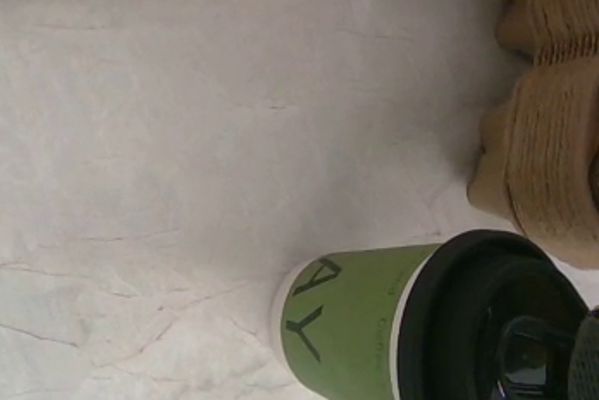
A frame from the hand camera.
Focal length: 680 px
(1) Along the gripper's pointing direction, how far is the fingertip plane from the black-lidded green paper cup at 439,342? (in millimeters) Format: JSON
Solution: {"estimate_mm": 96}
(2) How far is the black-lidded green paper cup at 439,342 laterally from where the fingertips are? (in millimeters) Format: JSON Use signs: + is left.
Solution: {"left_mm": -61}
